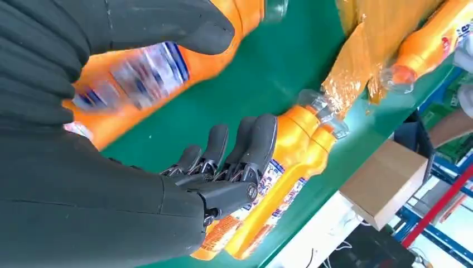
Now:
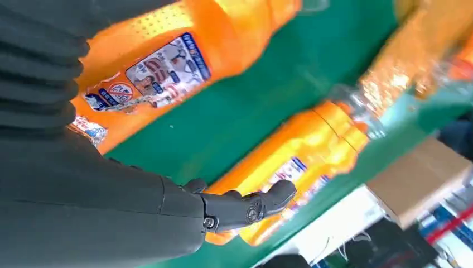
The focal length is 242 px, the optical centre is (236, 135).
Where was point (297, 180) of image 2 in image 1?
[276, 182]
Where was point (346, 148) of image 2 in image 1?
[318, 149]
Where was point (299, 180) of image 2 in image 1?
[278, 182]
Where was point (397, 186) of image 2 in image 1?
[368, 188]
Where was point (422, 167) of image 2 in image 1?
[386, 167]
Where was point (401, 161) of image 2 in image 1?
[368, 164]
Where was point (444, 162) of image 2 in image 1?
[404, 161]
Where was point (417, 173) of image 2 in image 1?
[383, 173]
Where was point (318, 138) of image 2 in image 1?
[292, 139]
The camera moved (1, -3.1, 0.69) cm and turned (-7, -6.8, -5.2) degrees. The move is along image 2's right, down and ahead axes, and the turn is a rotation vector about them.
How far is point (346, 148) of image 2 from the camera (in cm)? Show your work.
Match in image 1: (318, 149)
Lens distortion: small
Corrected for the turn = (318, 149) rotated by (7, 6.8, 5.2) degrees = (351, 128)
Parallax in y = 128 − 148 = -20 px
Pixels from centre = 128 − 135 = -7 px
Depth = (focal length × move down − pixels from centre × move ahead) ÷ parallax = (242 × (-3.1) − (-7) × 0.69) ÷ (-20) = (-750.2 − (-4.83)) ÷ (-20) = -745.37 ÷ (-20) = 37.3 cm
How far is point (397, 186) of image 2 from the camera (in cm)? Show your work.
Match in image 1: (368, 188)
Lens distortion: small
Corrected for the turn = (368, 188) rotated by (7, 6.8, 5.2) degrees = (400, 174)
Parallax in y = 174 − 186 = -12 px
Pixels from centre = 174 − 135 = 39 px
Depth = (focal length × move down − pixels from centre × move ahead) ÷ parallax = (242 × (-3.1) − 39 × 0.69) ÷ (-12) = (-750.2 − 26.91) ÷ (-12) = -777.11 ÷ (-12) = 64.8 cm
